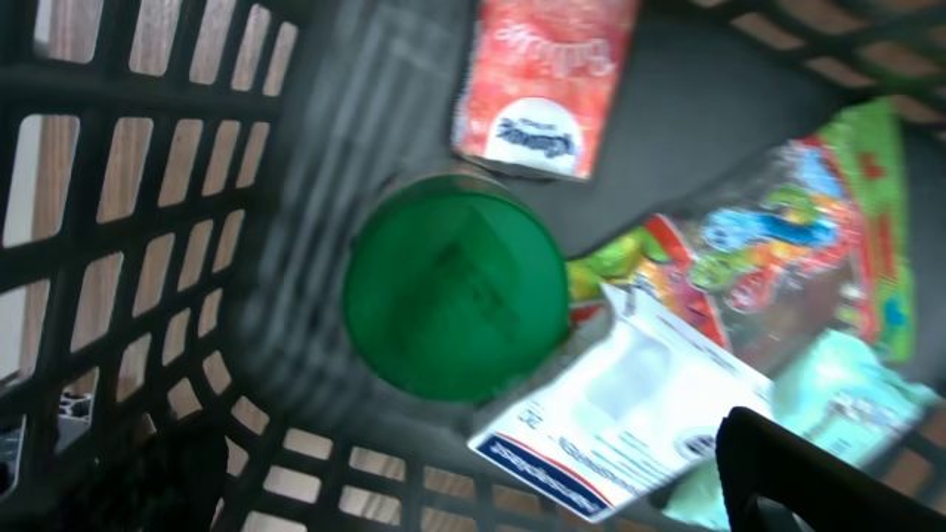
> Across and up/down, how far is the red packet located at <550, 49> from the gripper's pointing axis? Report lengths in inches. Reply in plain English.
The in-plane displacement from the gripper axis to the red packet located at <550, 49> amounts to 1.1 in right and 2.6 in up.
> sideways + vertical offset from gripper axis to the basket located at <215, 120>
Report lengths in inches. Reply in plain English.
Aligning the claw with the basket located at <215, 120> in the tool frame takes 3.0 in left and 1.9 in up.
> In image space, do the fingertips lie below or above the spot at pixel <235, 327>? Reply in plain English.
In the image, the fingertips are below the spot at pixel <235, 327>.
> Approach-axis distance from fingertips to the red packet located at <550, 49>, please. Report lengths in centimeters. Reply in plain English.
The remaining forward travel before the fingers are even with the red packet located at <550, 49> is 11.6 cm.
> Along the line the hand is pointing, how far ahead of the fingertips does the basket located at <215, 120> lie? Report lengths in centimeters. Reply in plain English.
Counting only the direction the gripper points, the basket located at <215, 120> is ahead of the jaw tips by 7.3 cm.
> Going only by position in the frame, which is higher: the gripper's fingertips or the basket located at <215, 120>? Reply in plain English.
In the frame, the basket located at <215, 120> appears higher than the gripper's fingertips.
